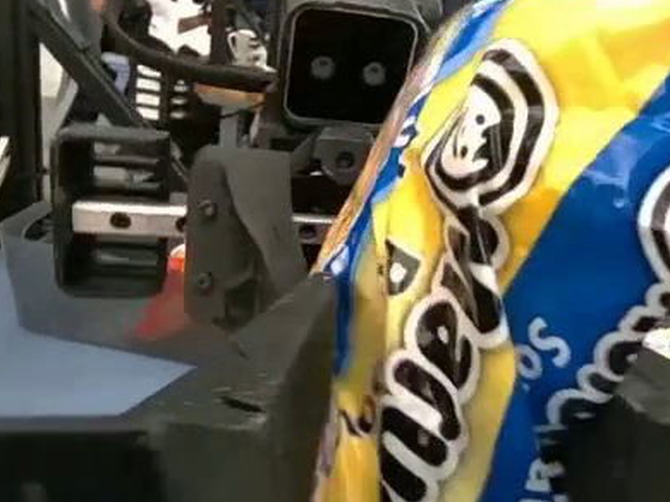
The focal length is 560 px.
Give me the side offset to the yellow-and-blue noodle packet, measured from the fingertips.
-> Right 18 mm.
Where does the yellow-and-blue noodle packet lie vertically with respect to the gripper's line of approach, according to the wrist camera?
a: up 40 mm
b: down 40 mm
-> a: up 40 mm
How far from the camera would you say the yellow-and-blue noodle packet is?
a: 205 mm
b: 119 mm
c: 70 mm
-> c: 70 mm
